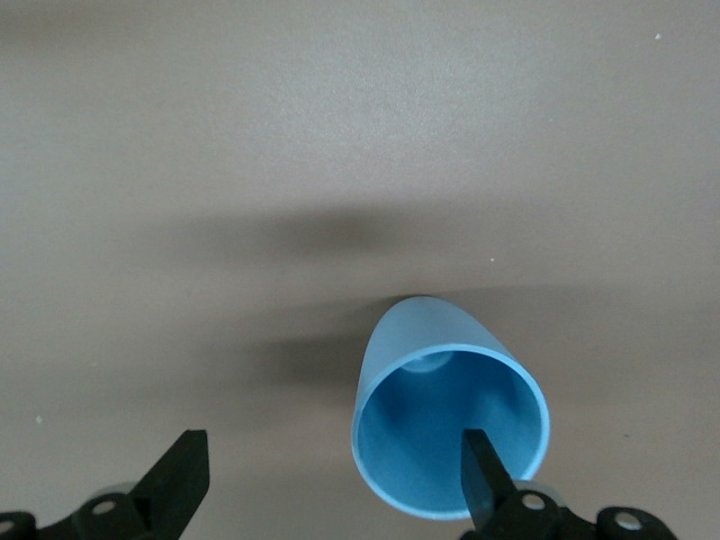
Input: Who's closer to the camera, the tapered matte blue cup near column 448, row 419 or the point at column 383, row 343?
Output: the point at column 383, row 343
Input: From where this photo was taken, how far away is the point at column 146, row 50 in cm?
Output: 23.7cm
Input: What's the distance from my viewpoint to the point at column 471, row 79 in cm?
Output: 24.0cm
